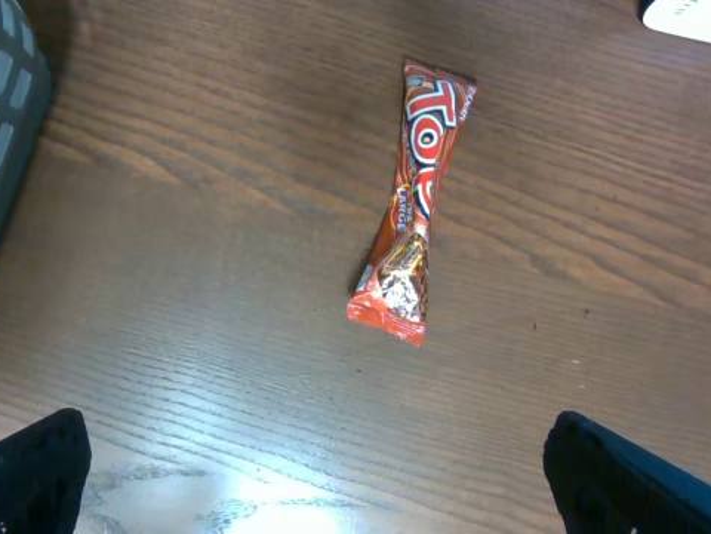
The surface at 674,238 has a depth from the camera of 36 centimetres.
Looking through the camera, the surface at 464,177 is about 34 centimetres away.
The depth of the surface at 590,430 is 9 centimetres.
